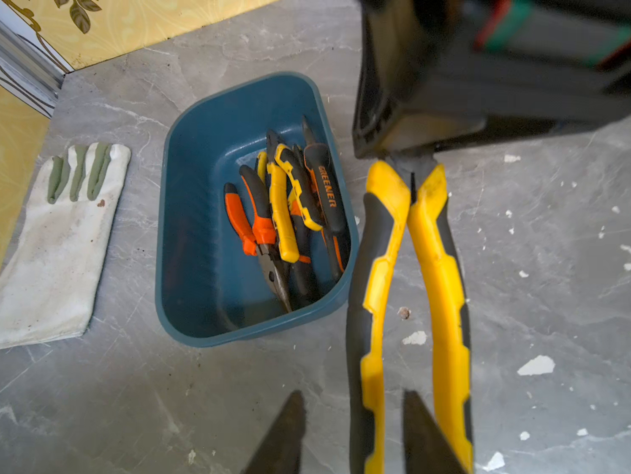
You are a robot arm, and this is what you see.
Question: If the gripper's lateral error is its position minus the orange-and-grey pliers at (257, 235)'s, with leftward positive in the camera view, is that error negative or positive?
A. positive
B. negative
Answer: B

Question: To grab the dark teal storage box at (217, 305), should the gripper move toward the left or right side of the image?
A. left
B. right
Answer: A

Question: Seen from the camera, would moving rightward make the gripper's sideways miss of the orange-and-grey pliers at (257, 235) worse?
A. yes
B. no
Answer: A

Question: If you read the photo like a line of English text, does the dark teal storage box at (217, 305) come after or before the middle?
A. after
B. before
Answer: B

